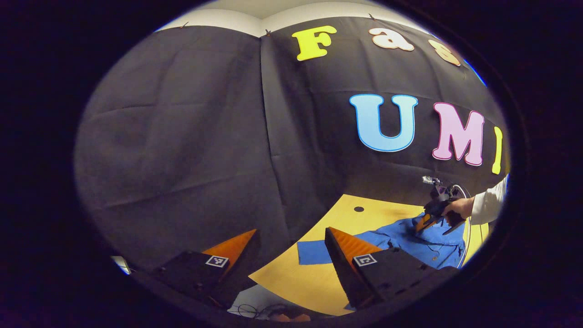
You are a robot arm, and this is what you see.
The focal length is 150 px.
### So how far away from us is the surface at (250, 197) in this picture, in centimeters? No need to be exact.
approx. 67 cm

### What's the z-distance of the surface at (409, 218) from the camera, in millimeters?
approx. 438 mm

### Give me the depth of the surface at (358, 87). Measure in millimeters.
approx. 540 mm

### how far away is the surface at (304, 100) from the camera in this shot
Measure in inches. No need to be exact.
approx. 28 in

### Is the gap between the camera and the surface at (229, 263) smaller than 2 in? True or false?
false

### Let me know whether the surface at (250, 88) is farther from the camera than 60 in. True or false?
false

